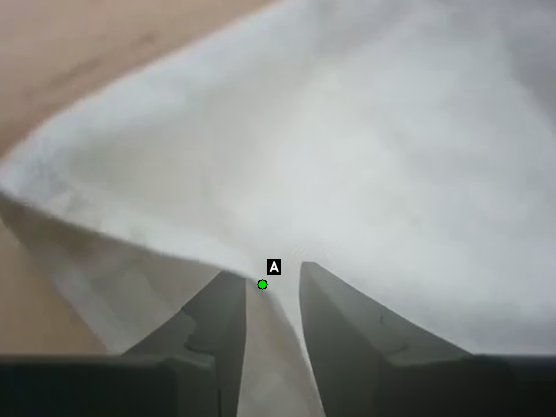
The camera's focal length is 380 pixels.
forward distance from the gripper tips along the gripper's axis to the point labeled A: 1.3 inches
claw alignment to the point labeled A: left 0.1 inches, then down 0.9 inches
